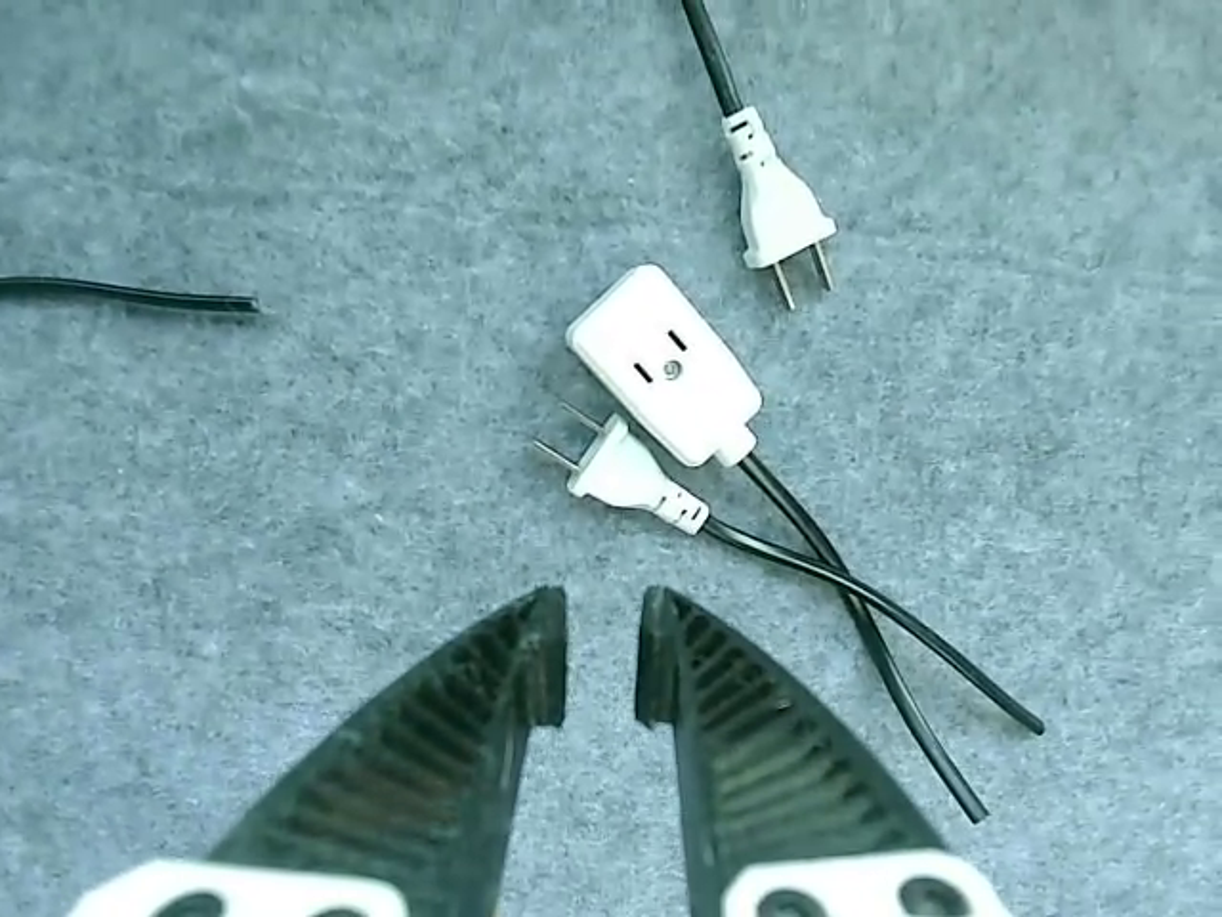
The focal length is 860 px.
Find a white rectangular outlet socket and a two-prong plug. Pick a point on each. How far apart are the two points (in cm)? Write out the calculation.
White rectangular outlet socket: at (642, 339), depth: about 21.8 cm
Two-prong plug: at (787, 224), depth: about 22.7 cm
Gap in the image plane: about 5.0 cm
Depth gap = 22.7 - 21.8 = 0.9 cm
Distance = sqrt(gap in the image plane^2 + depth gap^2) = sqrt(5.0^2 + 0.9^2) = 5.1 cm
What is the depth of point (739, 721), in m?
0.10
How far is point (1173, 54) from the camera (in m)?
0.25
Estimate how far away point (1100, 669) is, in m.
0.27
